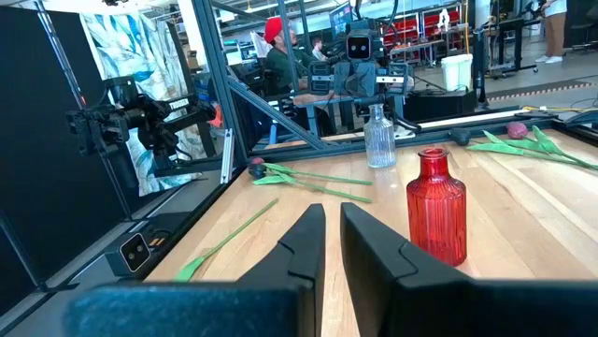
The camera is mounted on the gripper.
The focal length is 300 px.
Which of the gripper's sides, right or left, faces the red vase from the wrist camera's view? Right.
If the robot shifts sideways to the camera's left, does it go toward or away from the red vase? Away from.
